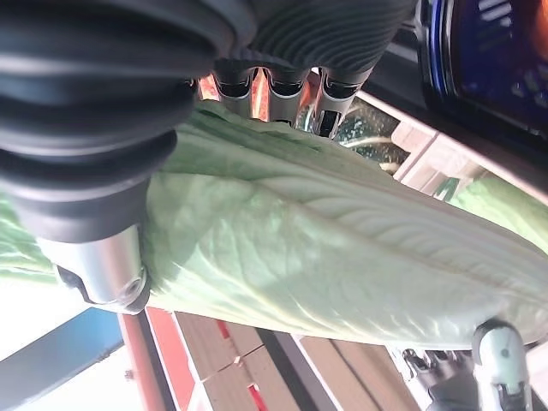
Work out which of the point at (217, 306) and the point at (110, 209) is closer to the camera.
(1) the point at (217, 306) (2) the point at (110, 209)
2
Does the point at (354, 313) fall at a range of less than 50 mm from the camera?
(1) Yes (2) No
2
Please determine how far apart the point at (471, 318) and the point at (110, 209) are.
(1) 140 mm (2) 299 mm (3) 66 mm
1
Give me the depth of the point at (471, 318).
(1) 113 mm (2) 72 mm
1
Looking at this photo, what's the depth of the point at (469, 342)?
(1) 208 mm (2) 119 mm
2
